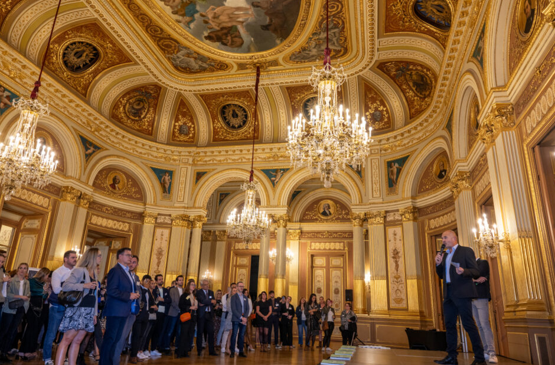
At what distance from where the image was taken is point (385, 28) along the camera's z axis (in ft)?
34.6

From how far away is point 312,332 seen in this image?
10.6 metres

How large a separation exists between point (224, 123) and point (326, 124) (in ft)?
29.5

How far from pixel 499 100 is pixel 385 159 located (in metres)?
6.63

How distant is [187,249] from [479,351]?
39.1 ft

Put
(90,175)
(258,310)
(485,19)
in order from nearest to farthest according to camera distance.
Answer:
(485,19), (258,310), (90,175)

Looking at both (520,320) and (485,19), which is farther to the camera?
(485,19)

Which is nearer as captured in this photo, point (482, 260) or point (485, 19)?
point (482, 260)

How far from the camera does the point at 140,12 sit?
34.5 ft

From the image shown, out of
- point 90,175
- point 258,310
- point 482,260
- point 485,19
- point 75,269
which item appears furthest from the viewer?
point 90,175

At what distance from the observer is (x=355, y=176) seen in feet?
46.5

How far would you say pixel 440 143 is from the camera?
11793 mm

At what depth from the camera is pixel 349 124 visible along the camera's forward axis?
299 inches

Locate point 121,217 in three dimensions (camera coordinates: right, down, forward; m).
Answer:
(-5.90, 1.31, 14.10)

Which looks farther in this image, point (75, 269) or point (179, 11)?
point (179, 11)

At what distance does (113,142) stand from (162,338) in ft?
29.6

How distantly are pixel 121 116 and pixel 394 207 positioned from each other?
10.7 m

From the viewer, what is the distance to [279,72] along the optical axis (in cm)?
1301

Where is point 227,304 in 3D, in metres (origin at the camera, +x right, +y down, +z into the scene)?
(-1.05, 2.57, 7.89)

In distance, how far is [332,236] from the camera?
1691cm

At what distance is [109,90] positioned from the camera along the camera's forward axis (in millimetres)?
13367

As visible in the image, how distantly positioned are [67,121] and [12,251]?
14.6ft

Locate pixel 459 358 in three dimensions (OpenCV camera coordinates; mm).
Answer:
(2598, 2517, 5425)
